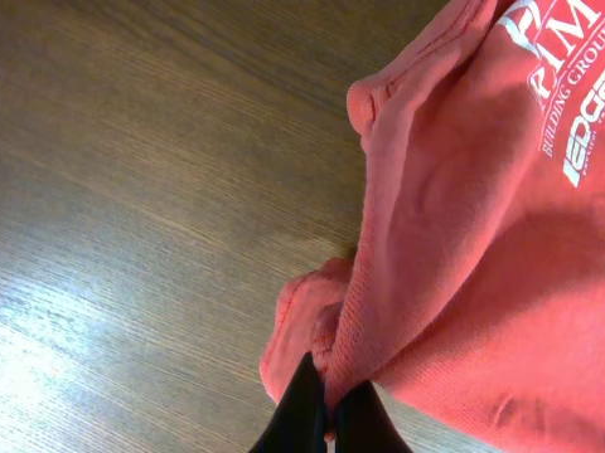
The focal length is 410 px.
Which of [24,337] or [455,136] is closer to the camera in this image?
[455,136]

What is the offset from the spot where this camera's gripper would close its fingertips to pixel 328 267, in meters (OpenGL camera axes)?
(0.010, 0.008, -0.162)

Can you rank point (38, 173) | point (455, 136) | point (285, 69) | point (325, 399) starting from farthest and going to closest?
point (38, 173) → point (285, 69) → point (455, 136) → point (325, 399)

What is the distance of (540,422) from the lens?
0.750 feet

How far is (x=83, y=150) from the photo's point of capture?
27.7 centimetres

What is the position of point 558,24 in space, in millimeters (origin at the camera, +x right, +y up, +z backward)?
(143, 113, -216)

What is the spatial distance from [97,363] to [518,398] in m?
0.27

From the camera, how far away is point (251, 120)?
0.26 metres

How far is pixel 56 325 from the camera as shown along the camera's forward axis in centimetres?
28.6

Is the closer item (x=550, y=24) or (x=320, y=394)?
(x=320, y=394)

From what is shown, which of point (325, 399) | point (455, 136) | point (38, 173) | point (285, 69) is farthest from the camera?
point (38, 173)

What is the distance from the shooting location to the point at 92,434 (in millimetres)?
289

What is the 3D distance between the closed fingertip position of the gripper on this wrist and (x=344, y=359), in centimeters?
1.3

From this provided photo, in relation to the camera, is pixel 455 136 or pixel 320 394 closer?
pixel 320 394

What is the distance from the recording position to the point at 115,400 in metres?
0.29

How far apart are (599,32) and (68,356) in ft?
1.28

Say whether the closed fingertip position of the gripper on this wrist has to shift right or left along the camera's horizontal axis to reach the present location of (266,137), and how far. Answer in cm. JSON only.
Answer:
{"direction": "left", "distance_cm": 2.9}

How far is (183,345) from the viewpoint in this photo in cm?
27.8

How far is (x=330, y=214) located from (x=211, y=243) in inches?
3.15

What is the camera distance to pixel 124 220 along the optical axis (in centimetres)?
27.7

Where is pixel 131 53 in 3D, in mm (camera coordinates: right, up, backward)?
(-108, 111, -269)

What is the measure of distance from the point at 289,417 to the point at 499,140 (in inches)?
7.31

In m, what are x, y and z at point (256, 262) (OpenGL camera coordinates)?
(-0.029, -0.023, -0.269)

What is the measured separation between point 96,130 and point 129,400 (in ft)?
0.60

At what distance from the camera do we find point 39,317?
287 millimetres

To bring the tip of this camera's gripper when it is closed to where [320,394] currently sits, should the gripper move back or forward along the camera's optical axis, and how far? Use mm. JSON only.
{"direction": "back", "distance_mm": 22}

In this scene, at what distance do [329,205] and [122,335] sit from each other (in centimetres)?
16.3
